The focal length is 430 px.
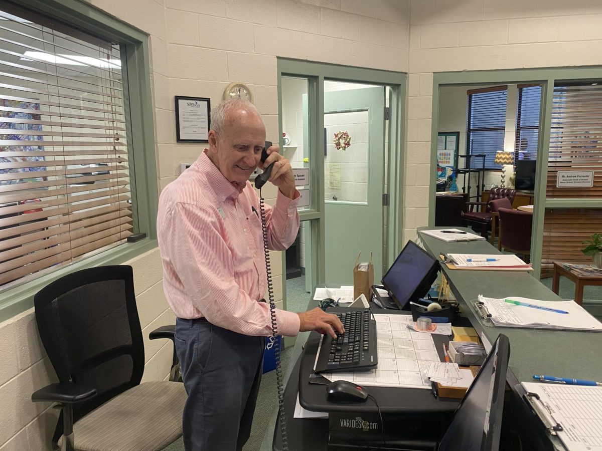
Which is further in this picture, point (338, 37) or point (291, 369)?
point (338, 37)

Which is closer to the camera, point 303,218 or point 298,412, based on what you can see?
point 298,412

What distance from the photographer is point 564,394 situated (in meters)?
0.86

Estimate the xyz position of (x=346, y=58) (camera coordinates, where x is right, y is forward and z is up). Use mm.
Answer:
(354, 3344, 1303)

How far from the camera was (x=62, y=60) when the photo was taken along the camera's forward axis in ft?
6.14

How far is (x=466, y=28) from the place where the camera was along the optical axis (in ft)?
11.5

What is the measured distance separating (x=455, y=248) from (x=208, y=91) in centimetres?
183

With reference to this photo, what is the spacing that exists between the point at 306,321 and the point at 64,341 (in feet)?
2.86

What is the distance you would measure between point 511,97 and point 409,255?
6.89 metres

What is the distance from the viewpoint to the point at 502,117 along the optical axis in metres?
7.80

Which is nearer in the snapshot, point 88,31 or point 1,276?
point 1,276

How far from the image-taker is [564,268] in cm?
362

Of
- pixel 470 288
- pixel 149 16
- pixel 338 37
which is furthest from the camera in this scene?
pixel 338 37

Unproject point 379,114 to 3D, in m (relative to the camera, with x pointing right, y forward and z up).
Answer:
(0.69, 3.81, 0.99)

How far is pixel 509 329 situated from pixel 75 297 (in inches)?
57.8

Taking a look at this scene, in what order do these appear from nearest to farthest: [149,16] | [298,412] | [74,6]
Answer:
[298,412] < [74,6] < [149,16]

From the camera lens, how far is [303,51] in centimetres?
314

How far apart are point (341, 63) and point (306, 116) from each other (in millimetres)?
485

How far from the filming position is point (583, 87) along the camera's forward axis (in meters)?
3.71

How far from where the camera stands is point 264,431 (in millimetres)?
2332

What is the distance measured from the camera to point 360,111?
397 centimetres

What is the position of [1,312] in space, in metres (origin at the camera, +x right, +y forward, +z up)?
(-0.97, 1.39, -0.28)

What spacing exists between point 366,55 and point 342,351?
276 centimetres
